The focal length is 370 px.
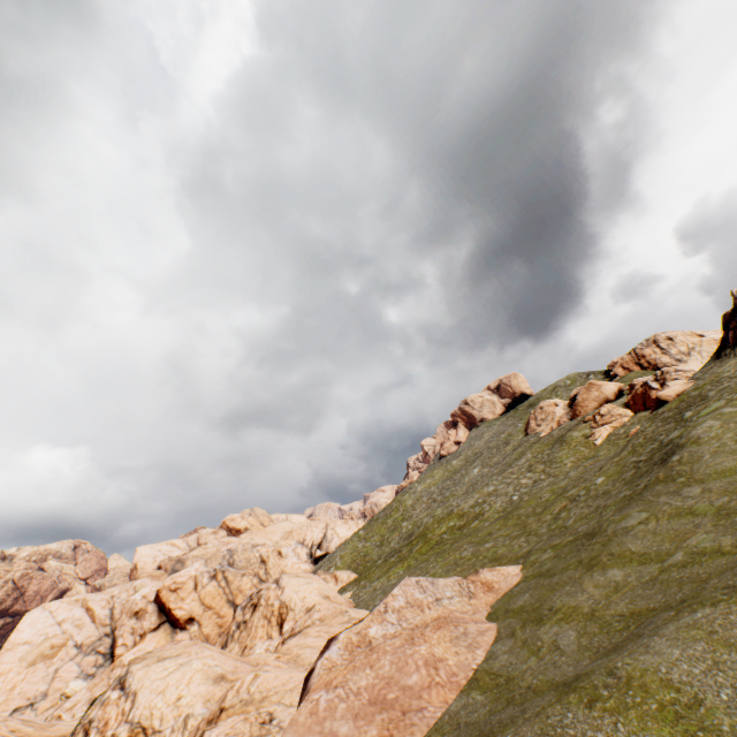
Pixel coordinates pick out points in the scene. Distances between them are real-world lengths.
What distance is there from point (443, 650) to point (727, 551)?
27.2 ft

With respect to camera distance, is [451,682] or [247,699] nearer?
[451,682]

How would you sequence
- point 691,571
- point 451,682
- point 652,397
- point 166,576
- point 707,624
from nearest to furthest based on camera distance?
point 707,624 → point 691,571 → point 451,682 → point 652,397 → point 166,576

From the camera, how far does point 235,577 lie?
68.3 meters

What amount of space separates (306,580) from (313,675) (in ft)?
85.4

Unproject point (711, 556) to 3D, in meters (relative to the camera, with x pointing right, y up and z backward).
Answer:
(8.82, -4.85, -9.48)

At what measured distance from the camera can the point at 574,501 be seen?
88.9 feet

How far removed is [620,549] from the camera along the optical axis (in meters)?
12.9

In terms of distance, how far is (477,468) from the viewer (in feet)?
260

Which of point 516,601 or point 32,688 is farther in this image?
point 32,688

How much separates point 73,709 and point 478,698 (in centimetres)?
7279

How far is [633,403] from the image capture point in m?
54.3

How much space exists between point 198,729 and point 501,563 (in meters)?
18.1

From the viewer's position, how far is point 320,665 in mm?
12297

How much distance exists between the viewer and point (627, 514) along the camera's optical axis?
15734mm

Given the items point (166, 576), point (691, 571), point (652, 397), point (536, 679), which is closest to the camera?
point (536, 679)

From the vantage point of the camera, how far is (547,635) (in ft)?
33.4

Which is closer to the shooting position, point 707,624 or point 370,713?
point 707,624

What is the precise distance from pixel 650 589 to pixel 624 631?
217 cm

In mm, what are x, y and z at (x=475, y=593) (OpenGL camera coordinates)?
(5144, -10873, -17797)

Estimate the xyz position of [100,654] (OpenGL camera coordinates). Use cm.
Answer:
(-4714, -5038, -6488)

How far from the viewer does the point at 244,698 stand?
14.5 m

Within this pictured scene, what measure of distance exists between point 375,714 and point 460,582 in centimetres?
1028
